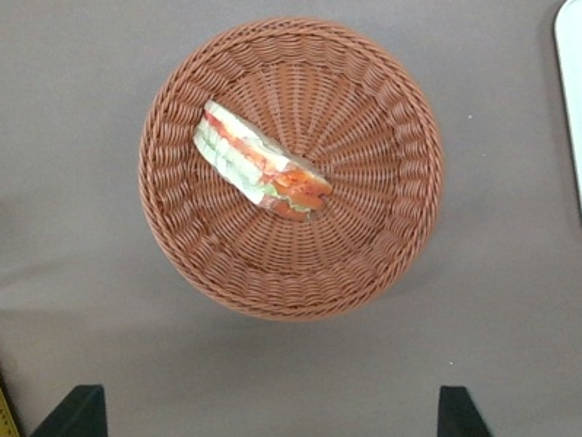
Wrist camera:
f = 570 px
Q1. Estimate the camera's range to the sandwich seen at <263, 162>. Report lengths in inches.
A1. ~18.8 inches

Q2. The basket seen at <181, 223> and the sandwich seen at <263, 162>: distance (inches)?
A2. ~5.6 inches

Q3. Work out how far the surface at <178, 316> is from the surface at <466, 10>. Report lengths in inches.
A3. ~17.5 inches

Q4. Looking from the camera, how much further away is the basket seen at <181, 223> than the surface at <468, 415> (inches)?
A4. ~17.8 inches

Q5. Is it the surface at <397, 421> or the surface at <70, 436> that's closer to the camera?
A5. The surface at <70, 436>

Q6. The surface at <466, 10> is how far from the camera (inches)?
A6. ~22.0 inches

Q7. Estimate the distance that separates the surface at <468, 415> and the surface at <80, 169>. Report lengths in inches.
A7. ~21.8 inches

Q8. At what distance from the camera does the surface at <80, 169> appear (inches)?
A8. ~23.8 inches

